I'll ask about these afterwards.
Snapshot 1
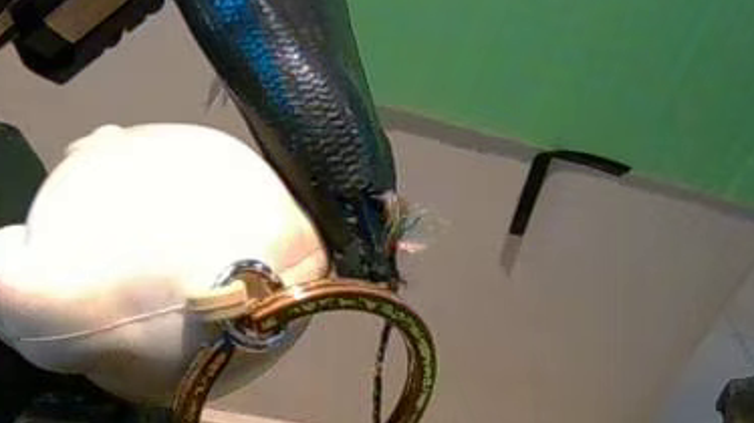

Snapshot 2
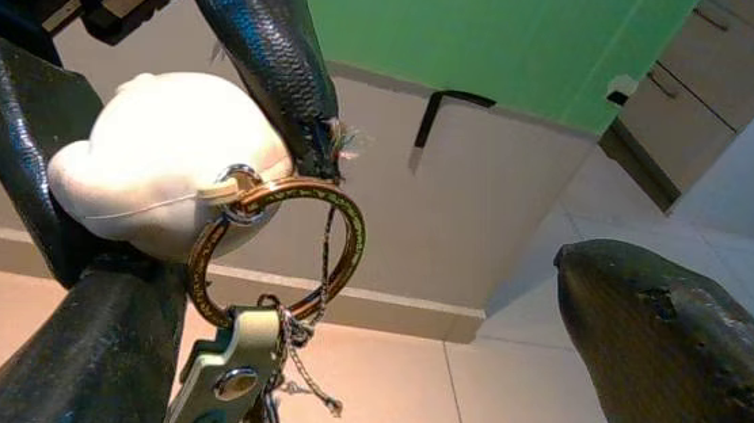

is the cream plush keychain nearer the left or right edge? left
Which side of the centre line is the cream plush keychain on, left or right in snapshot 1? left
